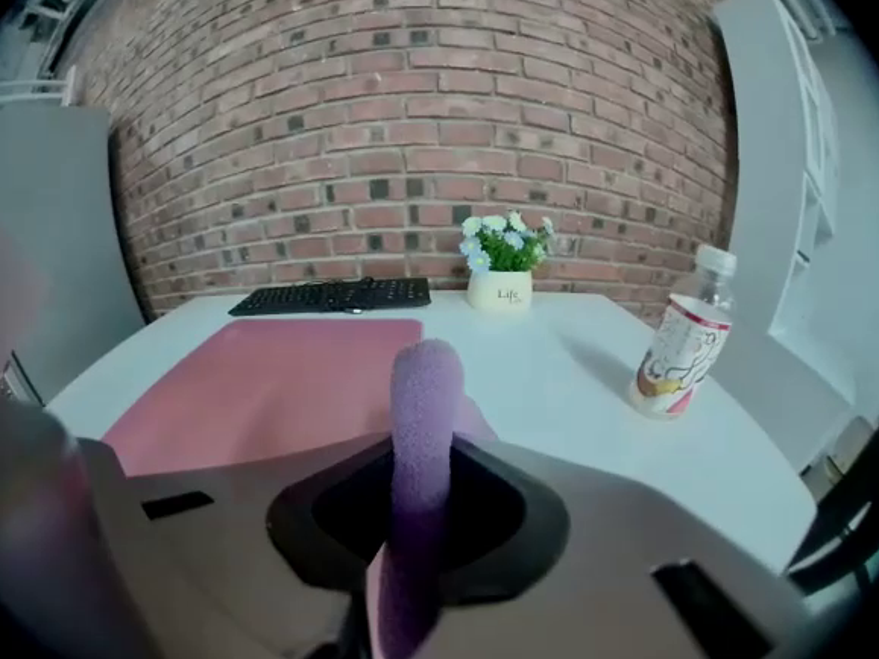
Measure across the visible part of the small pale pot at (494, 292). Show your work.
Actual span ≈ 12.2 cm
Opposite edges: (468, 292), (532, 292)
Span in pixels = 532 − 468 = 64 px
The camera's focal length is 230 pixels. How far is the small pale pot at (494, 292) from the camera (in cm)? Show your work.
Distance from the camera = focal length × actual span / span in pixels = 230 × 12.2 / 64 = 43.8 cm
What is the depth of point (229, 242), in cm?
49.3
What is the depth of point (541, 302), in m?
0.46
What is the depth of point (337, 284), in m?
0.50
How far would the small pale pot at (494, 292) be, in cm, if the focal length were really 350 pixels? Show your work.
Distance from the camera = focal length × actual span / span in pixels = 350 × 12.2 / 64 = 66.7 cm
